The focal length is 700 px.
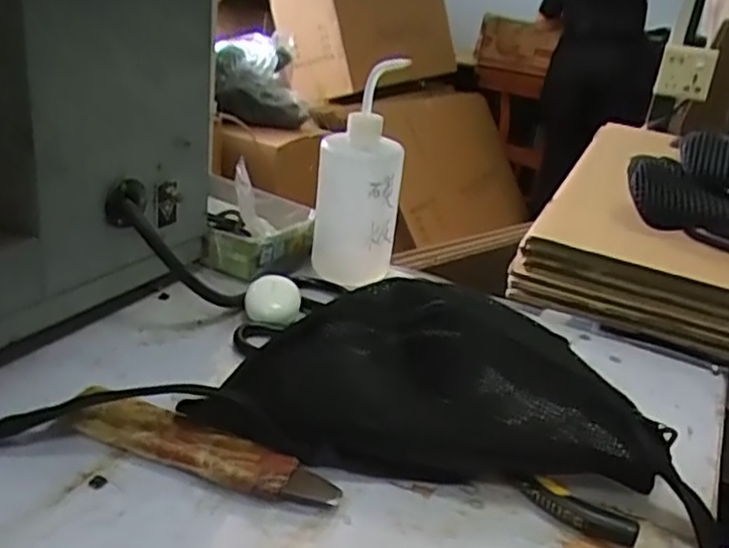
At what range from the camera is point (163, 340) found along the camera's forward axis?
56.3cm

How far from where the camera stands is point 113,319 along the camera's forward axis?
1.888ft

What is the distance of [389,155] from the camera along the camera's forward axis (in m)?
0.64

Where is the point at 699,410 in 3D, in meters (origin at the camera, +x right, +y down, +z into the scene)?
(0.262, 0.107, 0.547)

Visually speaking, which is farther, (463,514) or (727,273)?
(727,273)

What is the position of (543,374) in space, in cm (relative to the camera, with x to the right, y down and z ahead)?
(11.5, 6.5, 45.0)

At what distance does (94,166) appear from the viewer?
0.52 m

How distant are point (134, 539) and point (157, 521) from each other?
1.6cm

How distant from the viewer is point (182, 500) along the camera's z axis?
1.326 feet

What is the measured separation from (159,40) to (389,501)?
37.1 cm

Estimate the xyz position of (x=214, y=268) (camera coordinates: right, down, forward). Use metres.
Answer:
(-0.144, -0.005, 0.674)

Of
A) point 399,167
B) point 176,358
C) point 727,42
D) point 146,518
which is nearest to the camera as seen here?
point 146,518

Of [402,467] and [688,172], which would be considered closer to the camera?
[402,467]

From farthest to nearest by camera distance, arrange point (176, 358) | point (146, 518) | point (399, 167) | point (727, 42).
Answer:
point (727, 42) → point (399, 167) → point (176, 358) → point (146, 518)

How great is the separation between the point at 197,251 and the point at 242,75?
1.82 metres

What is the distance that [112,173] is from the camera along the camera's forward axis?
1.748 ft

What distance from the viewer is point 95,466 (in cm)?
41.9

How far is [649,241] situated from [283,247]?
36.6 centimetres

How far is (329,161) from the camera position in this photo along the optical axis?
2.152 ft

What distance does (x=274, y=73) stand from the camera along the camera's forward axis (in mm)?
2386

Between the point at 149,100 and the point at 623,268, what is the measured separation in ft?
1.42

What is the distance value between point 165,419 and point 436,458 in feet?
0.56

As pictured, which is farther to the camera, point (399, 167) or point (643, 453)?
point (399, 167)
